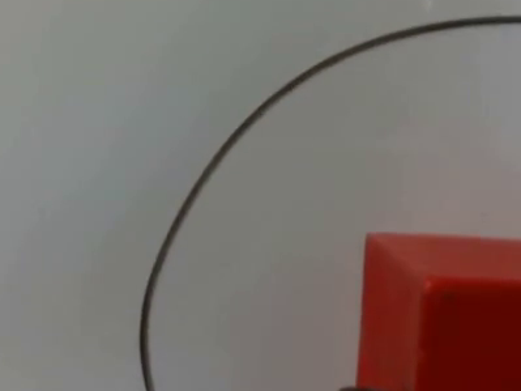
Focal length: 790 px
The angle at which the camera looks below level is 90 deg.
